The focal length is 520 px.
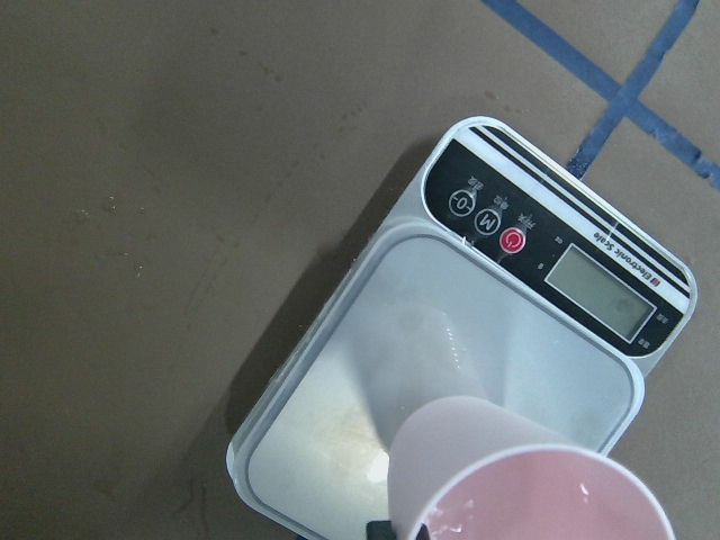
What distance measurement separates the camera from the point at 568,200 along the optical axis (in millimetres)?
236

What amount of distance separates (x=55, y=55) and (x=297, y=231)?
12.9cm

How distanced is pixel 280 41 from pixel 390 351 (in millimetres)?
146

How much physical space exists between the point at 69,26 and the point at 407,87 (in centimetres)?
15.0

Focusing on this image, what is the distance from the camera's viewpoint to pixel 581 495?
19.5 centimetres

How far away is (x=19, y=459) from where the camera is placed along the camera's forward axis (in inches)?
9.95

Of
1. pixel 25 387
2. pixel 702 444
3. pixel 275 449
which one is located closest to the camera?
pixel 275 449

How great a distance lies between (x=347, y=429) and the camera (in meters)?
0.23

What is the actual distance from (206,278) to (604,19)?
223mm

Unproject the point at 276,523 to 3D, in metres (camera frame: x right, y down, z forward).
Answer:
(-0.043, 0.129, 0.268)

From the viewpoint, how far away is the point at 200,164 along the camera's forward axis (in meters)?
0.24

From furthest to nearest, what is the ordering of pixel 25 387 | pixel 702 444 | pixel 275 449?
pixel 702 444 > pixel 25 387 > pixel 275 449

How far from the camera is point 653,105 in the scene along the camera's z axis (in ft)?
0.83

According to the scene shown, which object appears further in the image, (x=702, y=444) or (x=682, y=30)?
(x=702, y=444)

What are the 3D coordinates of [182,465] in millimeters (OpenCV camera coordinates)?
(-88, 95, 260)

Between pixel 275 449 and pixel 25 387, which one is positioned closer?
pixel 275 449

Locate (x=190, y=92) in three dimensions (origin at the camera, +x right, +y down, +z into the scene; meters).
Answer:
(-0.076, -0.081, 0.234)

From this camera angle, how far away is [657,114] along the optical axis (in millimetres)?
253

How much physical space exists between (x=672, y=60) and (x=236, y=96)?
0.21m

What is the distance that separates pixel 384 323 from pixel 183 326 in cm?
9.8

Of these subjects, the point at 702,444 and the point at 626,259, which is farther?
the point at 702,444

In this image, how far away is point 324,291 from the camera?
0.25 m

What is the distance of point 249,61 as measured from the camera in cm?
23.4
